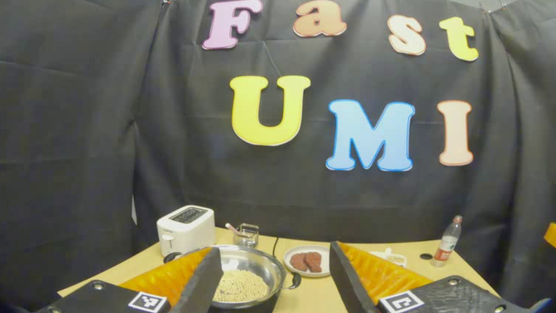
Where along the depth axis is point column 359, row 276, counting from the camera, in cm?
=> It's about 10.5 centimetres away.
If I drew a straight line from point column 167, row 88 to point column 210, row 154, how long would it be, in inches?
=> 16.3 inches
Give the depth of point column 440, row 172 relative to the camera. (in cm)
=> I'd say 89.1 centimetres.
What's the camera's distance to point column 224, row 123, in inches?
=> That's 37.8 inches.
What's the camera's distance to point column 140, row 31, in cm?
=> Around 94.3 centimetres.
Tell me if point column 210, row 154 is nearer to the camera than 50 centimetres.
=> No.
